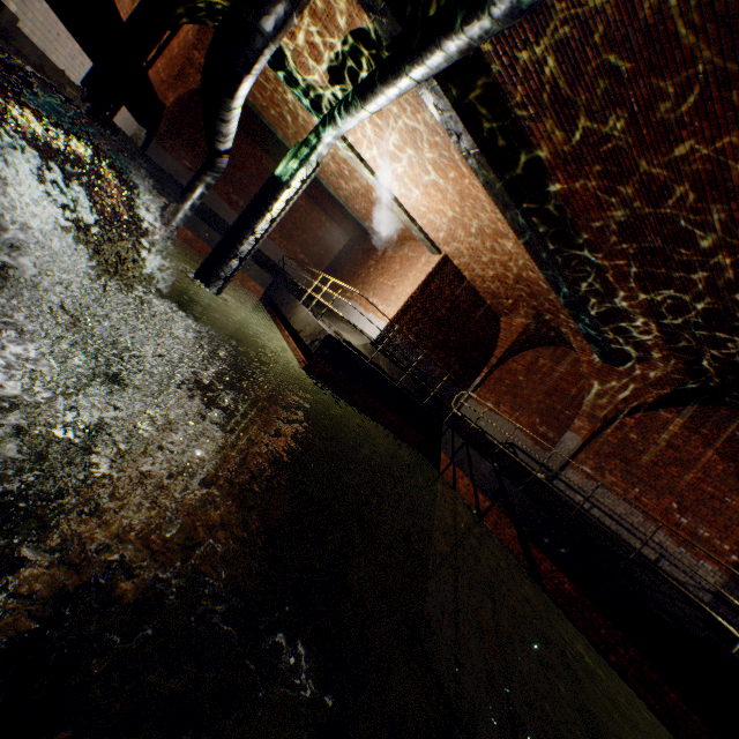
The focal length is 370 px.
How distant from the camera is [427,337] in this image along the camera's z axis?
1344 cm

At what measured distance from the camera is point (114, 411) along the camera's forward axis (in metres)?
9.50

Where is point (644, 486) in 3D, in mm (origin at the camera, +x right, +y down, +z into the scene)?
(6906, 2939, 9266)

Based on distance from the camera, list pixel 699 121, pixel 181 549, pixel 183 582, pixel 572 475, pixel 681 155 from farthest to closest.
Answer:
pixel 572 475
pixel 181 549
pixel 183 582
pixel 681 155
pixel 699 121

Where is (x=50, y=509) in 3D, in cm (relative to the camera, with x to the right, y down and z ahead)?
(-526, 231, 608)

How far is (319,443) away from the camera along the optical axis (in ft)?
35.0

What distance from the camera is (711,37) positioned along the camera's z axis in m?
3.49

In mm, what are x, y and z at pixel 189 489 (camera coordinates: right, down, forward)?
(-4149, 2762, 8539)

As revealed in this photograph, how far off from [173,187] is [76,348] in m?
10.6

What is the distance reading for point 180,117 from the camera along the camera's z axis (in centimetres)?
1630

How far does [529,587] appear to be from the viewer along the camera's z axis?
7.82 metres

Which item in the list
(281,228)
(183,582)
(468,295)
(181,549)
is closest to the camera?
(183,582)

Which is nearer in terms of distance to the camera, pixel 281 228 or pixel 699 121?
pixel 699 121

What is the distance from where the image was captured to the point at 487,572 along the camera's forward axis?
8578mm

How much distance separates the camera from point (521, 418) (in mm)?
12789

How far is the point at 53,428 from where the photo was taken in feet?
23.8

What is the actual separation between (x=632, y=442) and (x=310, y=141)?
11885 millimetres

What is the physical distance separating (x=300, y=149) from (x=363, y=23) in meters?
3.69

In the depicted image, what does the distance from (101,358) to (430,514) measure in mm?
10460

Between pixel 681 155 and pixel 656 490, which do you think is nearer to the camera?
pixel 681 155

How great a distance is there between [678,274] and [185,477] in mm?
10862

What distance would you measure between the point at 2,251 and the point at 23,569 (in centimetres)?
433

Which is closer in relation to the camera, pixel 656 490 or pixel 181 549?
pixel 181 549
